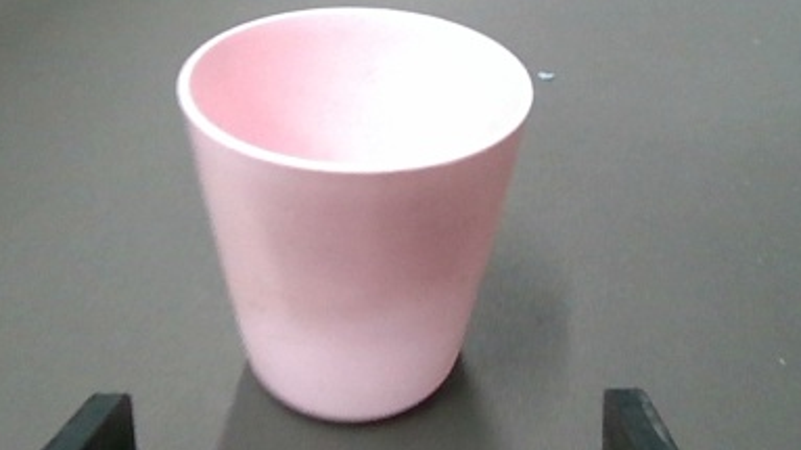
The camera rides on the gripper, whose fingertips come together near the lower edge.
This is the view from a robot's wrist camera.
1. The pink cup at 356,132: how far in front of the fingers, along the direction the hand points? [meters] Round it.
About 0.06 m
2. Relative to the gripper's current aim, how far over and up or down is the pink cup at 356,132? [meters] Round it.
0.01 m left, 0.06 m up
